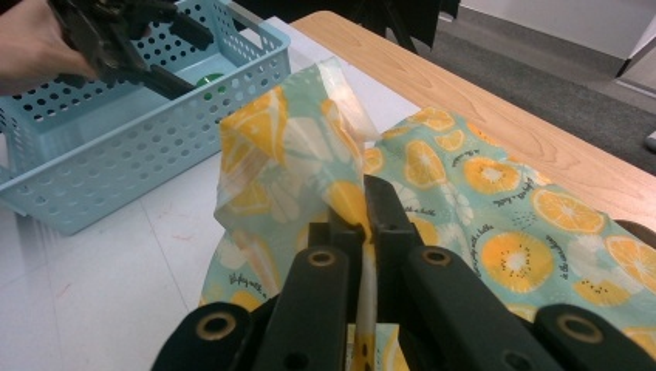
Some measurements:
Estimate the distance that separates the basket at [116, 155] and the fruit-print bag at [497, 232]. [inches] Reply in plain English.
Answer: Measured in 3D, the distance from the basket at [116, 155] to the fruit-print bag at [497, 232] is 13.0 inches.
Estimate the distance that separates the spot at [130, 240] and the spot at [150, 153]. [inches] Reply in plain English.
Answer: Measured in 3D, the distance from the spot at [130, 240] to the spot at [150, 153] is 3.3 inches.
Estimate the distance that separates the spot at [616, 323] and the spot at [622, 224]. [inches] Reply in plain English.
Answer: Measured in 3D, the distance from the spot at [616, 323] to the spot at [622, 224] is 4.3 inches.
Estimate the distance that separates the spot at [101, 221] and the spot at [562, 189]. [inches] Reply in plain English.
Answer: Measured in 3D, the distance from the spot at [101, 221] to the spot at [562, 189] is 16.7 inches.
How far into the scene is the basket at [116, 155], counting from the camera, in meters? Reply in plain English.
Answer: In this image, the depth of the basket at [116, 155] is roughly 0.294 meters.
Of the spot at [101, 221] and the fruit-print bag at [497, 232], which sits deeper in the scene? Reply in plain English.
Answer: Given the spot at [101, 221] and the fruit-print bag at [497, 232], the farther one from the lens is the spot at [101, 221].
